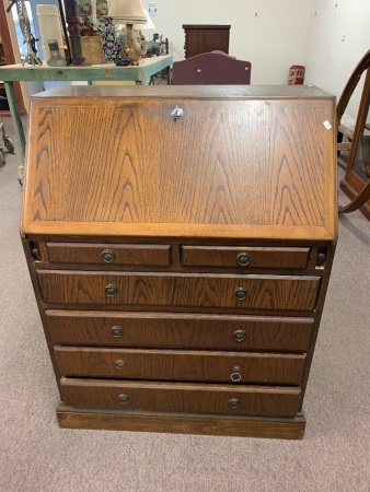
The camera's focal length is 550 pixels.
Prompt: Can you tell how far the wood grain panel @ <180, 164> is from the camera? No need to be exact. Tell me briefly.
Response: Measured from the camera, the wood grain panel @ <180, 164> is 1.4 meters away.

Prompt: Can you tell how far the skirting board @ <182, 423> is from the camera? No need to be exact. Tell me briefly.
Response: Measured from the camera, the skirting board @ <182, 423> is 1.7 meters away.

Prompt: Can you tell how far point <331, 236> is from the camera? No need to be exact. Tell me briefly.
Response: Measured from the camera, point <331, 236> is 1.4 meters away.

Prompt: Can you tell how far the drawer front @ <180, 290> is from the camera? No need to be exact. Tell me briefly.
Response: Measured from the camera, the drawer front @ <180, 290> is 1.5 meters away.

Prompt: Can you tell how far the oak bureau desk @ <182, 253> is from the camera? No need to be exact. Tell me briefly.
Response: Measured from the camera, the oak bureau desk @ <182, 253> is 1.4 meters away.

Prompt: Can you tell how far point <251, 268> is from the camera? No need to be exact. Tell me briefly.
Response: Measured from the camera, point <251, 268> is 1.4 meters away.

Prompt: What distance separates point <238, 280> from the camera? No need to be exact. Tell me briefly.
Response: The camera is separated from point <238, 280> by 1.5 meters.

